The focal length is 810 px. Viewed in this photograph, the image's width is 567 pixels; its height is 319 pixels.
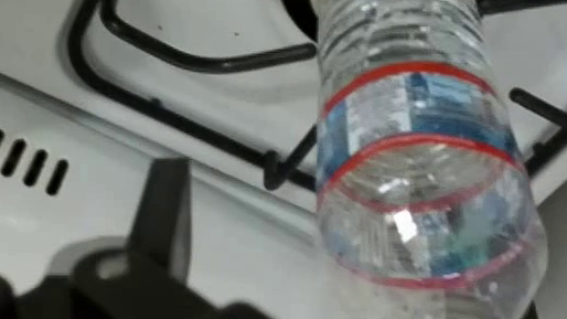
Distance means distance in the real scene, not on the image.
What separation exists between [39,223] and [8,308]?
0.262 metres

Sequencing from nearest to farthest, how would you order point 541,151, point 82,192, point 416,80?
point 416,80
point 82,192
point 541,151

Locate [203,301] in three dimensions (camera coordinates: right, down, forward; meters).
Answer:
(-0.010, 0.018, 0.103)

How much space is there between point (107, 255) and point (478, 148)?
0.139m

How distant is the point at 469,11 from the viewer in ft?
0.972

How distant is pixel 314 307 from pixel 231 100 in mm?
112

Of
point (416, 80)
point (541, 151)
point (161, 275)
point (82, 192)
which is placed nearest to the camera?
point (161, 275)

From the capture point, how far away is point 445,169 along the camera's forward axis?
0.739 feet

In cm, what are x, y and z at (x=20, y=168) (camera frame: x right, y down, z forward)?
(-11.9, 0.4, 36.2)

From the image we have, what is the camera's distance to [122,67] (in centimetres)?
38.4

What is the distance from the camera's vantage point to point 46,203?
0.362 meters

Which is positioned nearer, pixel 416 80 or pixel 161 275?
pixel 161 275

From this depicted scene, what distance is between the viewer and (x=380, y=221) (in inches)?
8.83

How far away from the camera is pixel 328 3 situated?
314 mm

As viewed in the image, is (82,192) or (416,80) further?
(82,192)

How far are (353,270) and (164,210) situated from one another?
4.08 inches

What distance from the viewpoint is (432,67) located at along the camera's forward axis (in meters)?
0.253

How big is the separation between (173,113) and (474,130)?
198 mm

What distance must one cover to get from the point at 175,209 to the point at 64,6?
0.245 metres

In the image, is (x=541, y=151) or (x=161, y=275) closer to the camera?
(x=161, y=275)

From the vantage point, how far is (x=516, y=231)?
22.7cm

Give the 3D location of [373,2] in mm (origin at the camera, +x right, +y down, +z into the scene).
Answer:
(32, -57, 289)

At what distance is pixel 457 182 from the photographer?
225 millimetres
